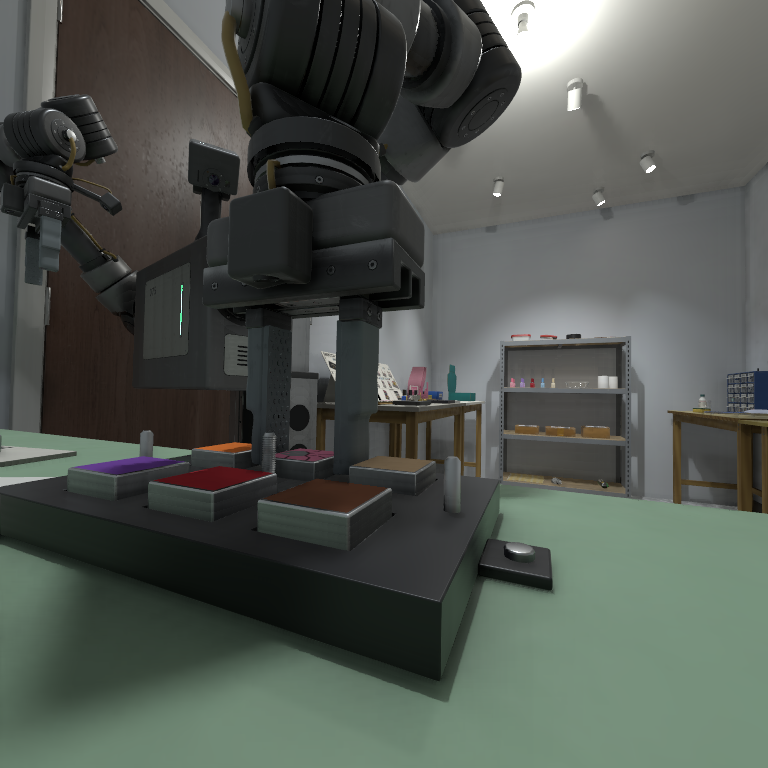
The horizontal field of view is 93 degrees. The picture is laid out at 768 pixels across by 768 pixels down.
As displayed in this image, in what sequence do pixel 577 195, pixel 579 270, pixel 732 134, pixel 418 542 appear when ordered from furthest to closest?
pixel 579 270
pixel 577 195
pixel 732 134
pixel 418 542

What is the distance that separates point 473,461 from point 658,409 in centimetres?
167.2

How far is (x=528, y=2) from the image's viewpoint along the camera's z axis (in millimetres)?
1604

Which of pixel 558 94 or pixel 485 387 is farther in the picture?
pixel 485 387

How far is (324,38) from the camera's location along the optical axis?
16.7 cm

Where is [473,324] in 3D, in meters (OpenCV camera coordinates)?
(0.931, -0.619, 3.787)

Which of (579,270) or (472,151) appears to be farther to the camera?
(579,270)

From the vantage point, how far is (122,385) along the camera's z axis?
102.9 centimetres

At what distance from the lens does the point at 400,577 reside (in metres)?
0.08

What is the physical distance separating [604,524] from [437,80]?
1.247 feet

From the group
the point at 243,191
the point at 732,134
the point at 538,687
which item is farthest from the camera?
the point at 732,134

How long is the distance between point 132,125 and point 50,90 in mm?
204

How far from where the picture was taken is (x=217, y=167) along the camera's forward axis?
0.71 meters

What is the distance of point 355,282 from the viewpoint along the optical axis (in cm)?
15.9

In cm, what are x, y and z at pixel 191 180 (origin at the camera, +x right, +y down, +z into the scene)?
(-37.2, -39.3, 70.3)

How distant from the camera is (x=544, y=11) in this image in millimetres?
1649

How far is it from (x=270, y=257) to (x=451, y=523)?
124mm

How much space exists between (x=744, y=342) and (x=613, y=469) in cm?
142.8

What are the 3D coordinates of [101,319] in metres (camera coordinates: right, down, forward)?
(-0.760, -0.173, 0.979)

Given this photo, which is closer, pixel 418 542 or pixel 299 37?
pixel 418 542

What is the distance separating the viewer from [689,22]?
5.529 ft

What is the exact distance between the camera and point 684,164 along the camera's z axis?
2707 mm

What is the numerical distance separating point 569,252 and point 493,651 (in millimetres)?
4011
